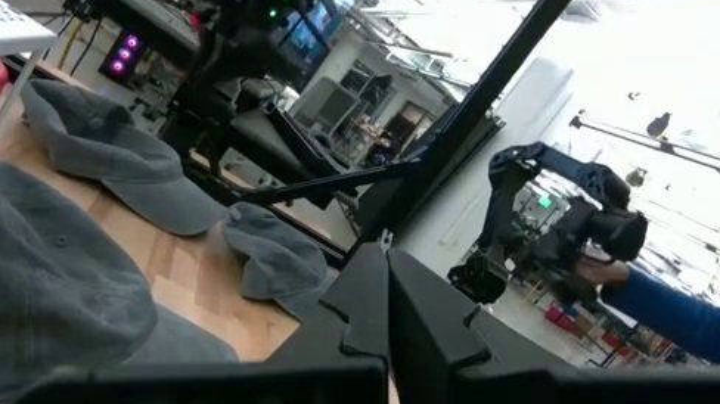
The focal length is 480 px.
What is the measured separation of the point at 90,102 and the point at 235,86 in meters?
0.193

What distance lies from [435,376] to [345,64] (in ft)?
16.357

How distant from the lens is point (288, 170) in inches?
41.02

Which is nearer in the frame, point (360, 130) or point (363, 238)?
point (363, 238)

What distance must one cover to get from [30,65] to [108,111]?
245mm

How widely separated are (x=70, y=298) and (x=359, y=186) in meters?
0.693

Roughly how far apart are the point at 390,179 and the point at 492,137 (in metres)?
3.942

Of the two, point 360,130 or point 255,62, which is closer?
point 255,62

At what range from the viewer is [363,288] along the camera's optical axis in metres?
0.083

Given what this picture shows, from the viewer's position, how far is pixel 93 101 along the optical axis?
1.931ft

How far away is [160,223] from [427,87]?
461.1 centimetres

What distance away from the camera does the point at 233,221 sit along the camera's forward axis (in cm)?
62.6

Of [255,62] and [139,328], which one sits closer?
[139,328]

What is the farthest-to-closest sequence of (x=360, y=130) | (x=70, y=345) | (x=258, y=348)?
(x=360, y=130)
(x=258, y=348)
(x=70, y=345)

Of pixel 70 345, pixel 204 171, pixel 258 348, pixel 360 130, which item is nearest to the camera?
pixel 70 345

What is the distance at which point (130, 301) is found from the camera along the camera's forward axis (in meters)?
0.326

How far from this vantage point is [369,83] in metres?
4.809

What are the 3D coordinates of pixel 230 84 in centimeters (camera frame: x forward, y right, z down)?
(68.3, -18.8, -17.1)

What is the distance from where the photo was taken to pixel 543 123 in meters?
4.391

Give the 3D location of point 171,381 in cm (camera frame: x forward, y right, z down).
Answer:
(3.5, -1.4, 1.3)

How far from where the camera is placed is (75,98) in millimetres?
570

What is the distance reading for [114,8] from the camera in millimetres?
1010

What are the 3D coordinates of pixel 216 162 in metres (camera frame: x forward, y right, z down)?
(0.791, -0.241, -0.066)
